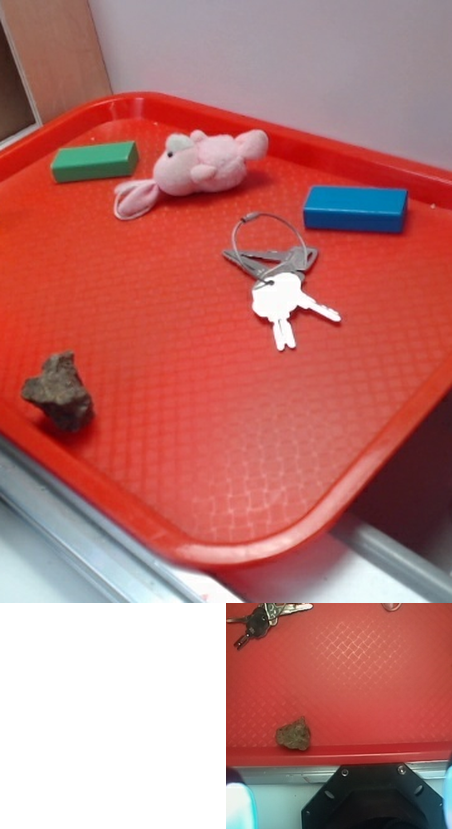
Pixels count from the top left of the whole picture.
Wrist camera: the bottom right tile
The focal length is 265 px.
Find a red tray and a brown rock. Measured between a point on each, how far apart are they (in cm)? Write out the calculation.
Red tray: at (340, 734), depth ≈ 29.6 cm
Brown rock: at (293, 734), depth ≈ 28.5 cm
Offset across the image ≈ 5.1 cm
Depth offset = 29.6 - 28.5 = 1.1 cm
Straight-line distance = √(offset across the image² + depth offset²) = √(5.1² + 1.1²) = 5.2 cm
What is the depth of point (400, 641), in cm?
30.6
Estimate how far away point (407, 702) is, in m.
0.300
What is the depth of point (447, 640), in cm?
30.7
